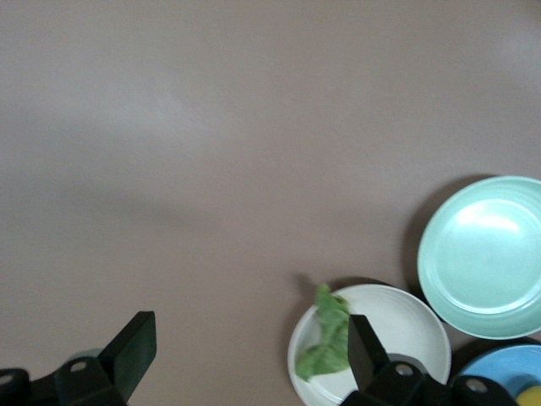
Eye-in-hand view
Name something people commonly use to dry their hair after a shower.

A towel

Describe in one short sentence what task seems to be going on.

A gripper seems to be picking up or placing a lettuce leaf at a plate.

Distance of the dark green lettuce at (326, 343) from the lens? In millimetres, please. Leave out the unit.

411

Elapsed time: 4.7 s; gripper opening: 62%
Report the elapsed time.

4.7 s

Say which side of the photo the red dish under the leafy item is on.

The dish is white, not red; it's on the right.

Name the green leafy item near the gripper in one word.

Lettuce

Estimate depth: the pale mint-green plate at (485, 255). In millimetres, please. Leave out the unit.

397

depth of the spot at (406, 331)
In millimetres, please. Leave out the unit.

415

